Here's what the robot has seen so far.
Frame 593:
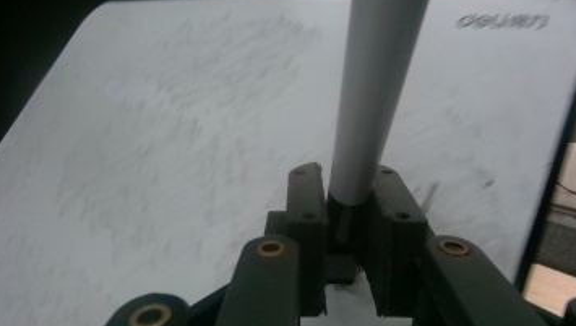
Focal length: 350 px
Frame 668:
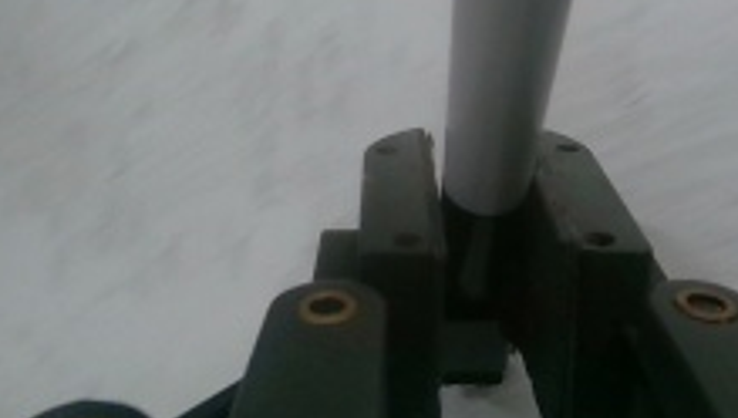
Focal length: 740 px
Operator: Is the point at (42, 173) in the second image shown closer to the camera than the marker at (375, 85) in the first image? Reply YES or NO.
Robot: NO
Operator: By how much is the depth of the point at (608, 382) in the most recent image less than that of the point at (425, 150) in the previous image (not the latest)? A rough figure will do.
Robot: 4 cm
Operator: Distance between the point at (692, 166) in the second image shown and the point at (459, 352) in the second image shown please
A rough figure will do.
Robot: about 5 cm
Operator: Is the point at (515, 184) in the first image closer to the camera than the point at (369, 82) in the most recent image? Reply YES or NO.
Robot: YES
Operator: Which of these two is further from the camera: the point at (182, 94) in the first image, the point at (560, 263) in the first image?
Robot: the point at (560, 263) in the first image
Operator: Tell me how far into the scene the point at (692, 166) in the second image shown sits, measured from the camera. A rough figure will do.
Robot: about 11 cm
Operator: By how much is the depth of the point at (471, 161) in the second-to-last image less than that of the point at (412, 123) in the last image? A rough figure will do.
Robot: 3 cm
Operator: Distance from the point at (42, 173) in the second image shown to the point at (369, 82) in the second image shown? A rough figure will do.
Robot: about 10 cm
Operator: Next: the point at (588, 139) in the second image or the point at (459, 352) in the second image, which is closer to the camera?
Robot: the point at (459, 352) in the second image
